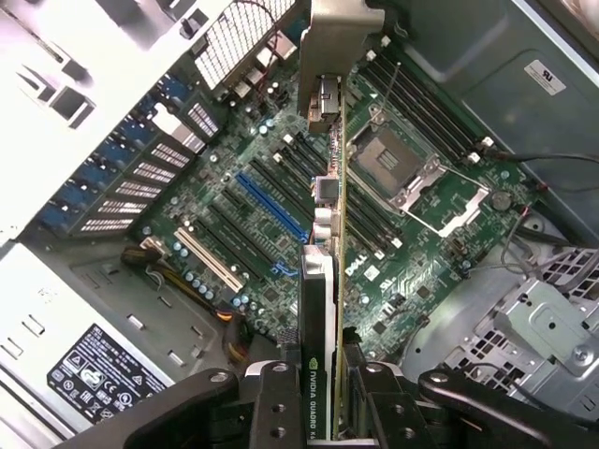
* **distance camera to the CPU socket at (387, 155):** 0.377 metres.
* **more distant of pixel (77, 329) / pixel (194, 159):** Pixel (194, 159).
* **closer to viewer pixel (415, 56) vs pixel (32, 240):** Pixel (32, 240).
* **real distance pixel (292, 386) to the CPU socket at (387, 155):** 0.317 metres.
